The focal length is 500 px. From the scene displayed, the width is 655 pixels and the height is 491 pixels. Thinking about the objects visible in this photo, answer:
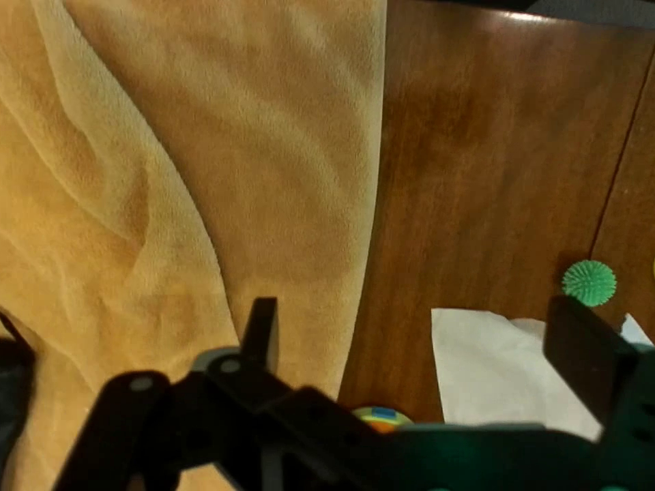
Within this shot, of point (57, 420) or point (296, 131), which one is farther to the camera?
point (57, 420)

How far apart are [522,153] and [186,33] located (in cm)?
29.6

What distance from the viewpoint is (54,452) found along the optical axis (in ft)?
1.760

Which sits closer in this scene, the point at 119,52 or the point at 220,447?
the point at 220,447

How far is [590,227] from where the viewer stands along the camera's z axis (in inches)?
16.53

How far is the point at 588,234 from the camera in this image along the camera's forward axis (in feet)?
1.383

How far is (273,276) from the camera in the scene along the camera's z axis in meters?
0.461

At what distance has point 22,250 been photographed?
0.480 meters

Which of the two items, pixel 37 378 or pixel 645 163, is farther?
pixel 37 378

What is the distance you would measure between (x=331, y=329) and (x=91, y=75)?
29.6cm

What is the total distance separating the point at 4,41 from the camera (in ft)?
1.395

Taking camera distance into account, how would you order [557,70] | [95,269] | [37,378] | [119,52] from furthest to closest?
[37,378] > [95,269] > [119,52] > [557,70]

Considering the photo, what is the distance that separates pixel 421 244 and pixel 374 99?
13.0 cm

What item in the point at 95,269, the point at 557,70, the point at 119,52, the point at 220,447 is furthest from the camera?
the point at 95,269

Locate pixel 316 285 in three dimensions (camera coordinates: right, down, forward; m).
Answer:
(-0.010, 0.036, 0.455)

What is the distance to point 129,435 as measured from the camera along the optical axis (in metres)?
0.091

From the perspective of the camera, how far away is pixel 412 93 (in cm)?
41.2

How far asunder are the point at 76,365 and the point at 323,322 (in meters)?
0.254

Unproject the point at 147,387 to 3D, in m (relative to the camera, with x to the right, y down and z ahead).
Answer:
(-0.038, 0.030, 0.106)

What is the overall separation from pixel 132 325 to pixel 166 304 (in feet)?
0.154

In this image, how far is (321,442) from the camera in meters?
0.084

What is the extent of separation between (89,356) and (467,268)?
0.372 meters

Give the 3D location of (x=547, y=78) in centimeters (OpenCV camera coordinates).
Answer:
(17.3, -13.1, 39.7)
